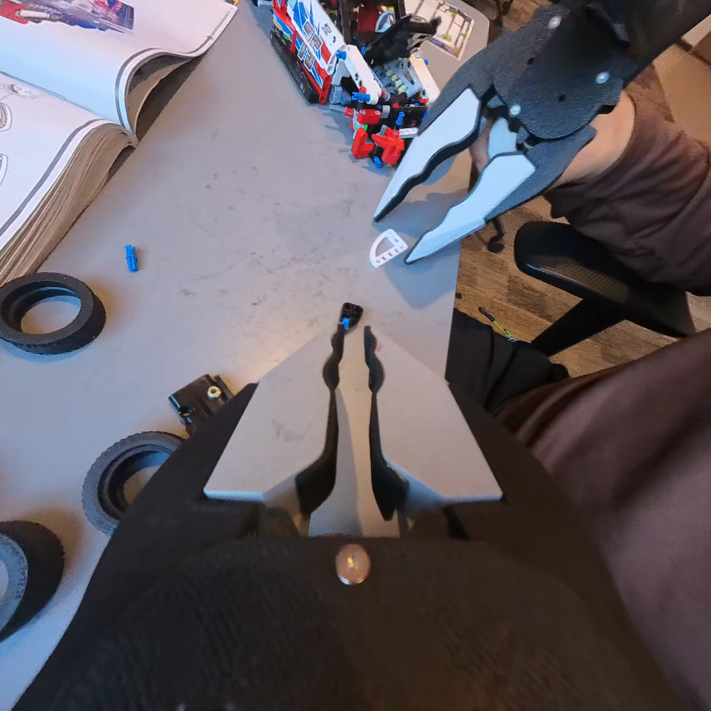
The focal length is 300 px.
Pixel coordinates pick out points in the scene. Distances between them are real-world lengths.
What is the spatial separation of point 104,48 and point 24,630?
1.041 ft

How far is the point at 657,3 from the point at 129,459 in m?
0.316

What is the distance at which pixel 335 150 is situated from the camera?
280 millimetres

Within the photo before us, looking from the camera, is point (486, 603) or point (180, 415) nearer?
point (486, 603)

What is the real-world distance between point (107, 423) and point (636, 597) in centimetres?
29.8

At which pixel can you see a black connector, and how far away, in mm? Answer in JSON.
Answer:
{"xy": [351, 311], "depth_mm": 210}

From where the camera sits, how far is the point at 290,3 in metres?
0.285

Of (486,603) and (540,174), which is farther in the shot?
(540,174)

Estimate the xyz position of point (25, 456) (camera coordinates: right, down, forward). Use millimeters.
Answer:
(-153, 47, 139)

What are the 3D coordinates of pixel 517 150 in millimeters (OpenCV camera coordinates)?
(111, -140, 205)

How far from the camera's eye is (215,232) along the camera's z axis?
21.1 centimetres

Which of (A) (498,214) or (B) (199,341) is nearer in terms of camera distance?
(B) (199,341)

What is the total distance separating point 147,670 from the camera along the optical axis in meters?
0.039

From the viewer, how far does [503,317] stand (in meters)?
1.232

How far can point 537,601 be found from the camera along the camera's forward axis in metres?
0.045

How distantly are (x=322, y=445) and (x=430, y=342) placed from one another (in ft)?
0.565

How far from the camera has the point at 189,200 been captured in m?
0.214

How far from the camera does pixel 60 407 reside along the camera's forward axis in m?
0.149
